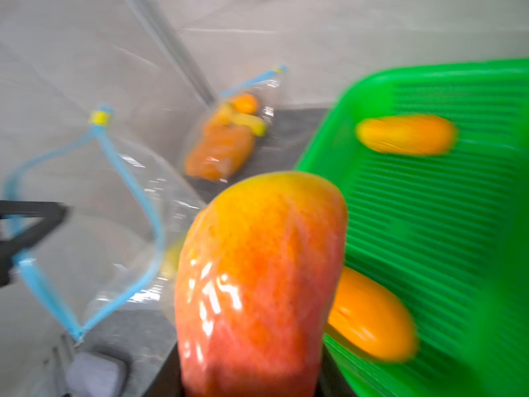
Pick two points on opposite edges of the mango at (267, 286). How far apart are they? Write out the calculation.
Actual size: about 4.7 cm
Edge pixels: (177, 278), (335, 293)
Apparent size = sqrt((335 - 177)^2 + (293 - 278)^2) = 159 px
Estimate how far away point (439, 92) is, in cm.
29.2
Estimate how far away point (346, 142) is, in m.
0.351
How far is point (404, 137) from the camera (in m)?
0.315
